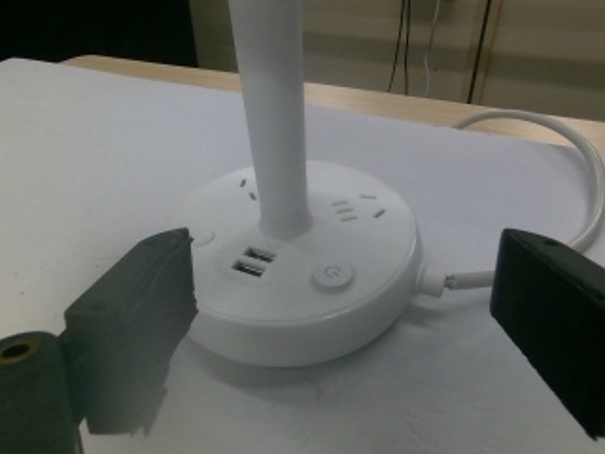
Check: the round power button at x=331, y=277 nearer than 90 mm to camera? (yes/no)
no
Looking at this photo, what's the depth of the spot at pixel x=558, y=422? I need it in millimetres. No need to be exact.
136
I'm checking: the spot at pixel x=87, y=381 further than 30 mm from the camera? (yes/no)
yes
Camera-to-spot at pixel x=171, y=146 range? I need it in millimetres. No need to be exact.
311
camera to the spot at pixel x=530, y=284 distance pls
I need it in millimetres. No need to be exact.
85
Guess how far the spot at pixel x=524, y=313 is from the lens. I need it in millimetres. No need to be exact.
87
